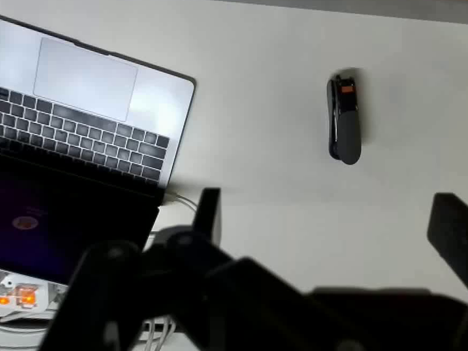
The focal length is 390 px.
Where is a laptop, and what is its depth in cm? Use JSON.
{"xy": [52, 189], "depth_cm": 58.6}
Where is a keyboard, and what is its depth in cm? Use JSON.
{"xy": [26, 123], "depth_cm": 58.3}
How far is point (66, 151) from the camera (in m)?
0.598
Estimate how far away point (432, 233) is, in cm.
15.7
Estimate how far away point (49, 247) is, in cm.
47.9
